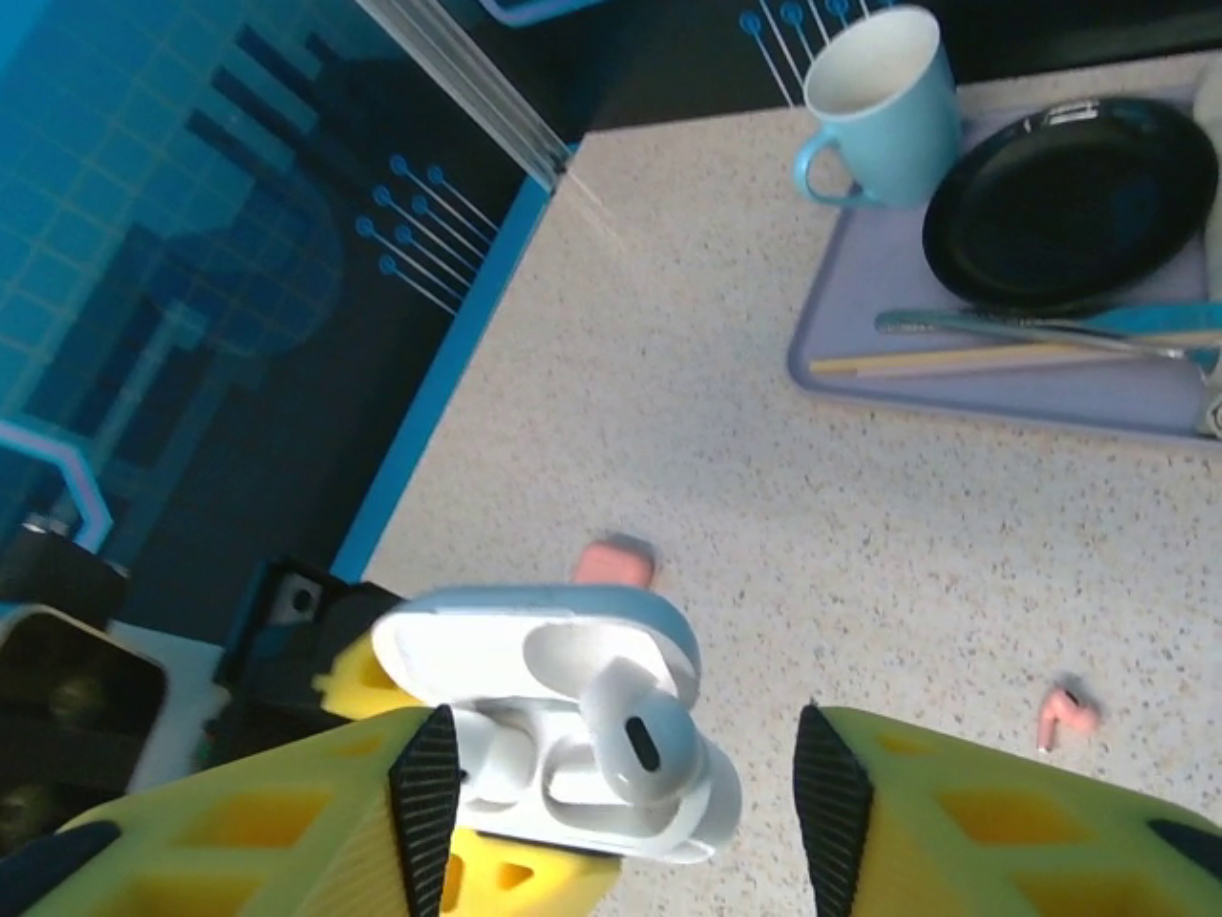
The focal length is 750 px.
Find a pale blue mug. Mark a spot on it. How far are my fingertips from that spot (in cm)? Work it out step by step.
Where the fingertips would meet: at (624, 744), depth: about 9.3 cm
Pale blue mug: at (860, 75), depth: about 48.3 cm
Ahead = object depth - fingertip depth = 48.3 - 9.3 = 39.0 cm
Right of the fingertips: about 15.9 cm
Down from the fingertips: about -28.9 cm
Total distance = sqrt(ahead^2 + right^2 + down^2) = sqrt(39.0^2 + 15.9^2 + (-28.9)^2) = 51.1 cm
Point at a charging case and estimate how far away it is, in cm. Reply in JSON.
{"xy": [510, 654], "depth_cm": 11.8}
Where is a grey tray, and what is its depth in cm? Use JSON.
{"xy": [875, 272], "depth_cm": 51.3}
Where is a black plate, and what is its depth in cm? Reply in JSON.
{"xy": [1083, 191], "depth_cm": 43.7}
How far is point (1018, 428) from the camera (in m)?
0.42
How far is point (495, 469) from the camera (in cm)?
67.3
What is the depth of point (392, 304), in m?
0.78
